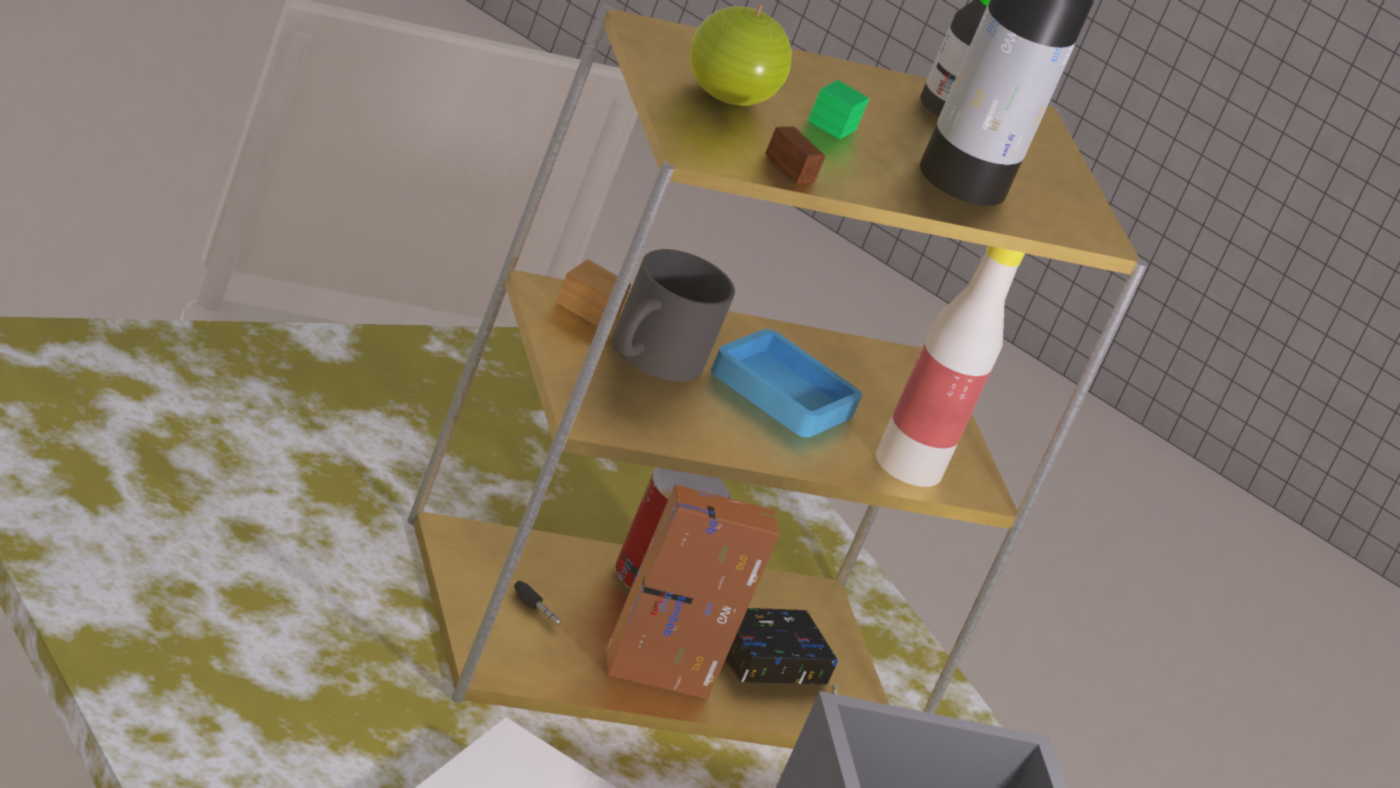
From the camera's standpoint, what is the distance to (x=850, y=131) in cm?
313.8

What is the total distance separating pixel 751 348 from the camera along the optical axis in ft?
10.87

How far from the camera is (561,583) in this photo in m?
3.42

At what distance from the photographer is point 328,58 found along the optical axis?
4198mm

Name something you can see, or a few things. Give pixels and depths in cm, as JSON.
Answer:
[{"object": "plug", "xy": [535, 601], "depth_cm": 336.2}, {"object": "bottle", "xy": [949, 375], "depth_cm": 318.4}]

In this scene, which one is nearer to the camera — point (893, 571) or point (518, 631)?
point (518, 631)

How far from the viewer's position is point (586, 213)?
171.81 inches

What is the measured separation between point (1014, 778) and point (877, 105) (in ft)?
1.87

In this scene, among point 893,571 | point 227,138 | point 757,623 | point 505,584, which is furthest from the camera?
point 227,138

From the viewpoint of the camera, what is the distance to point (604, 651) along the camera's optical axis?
335.0 centimetres

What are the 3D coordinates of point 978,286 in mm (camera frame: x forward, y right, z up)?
(3162, 228, 88)

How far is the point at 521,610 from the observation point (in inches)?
132.24

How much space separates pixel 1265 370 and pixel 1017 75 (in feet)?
9.14

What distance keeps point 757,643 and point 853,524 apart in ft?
6.47

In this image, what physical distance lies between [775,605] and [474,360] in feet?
1.25

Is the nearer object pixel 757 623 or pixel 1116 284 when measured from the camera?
pixel 757 623

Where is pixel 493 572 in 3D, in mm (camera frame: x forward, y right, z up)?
(3393, -182, -157)

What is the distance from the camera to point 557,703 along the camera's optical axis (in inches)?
128.49
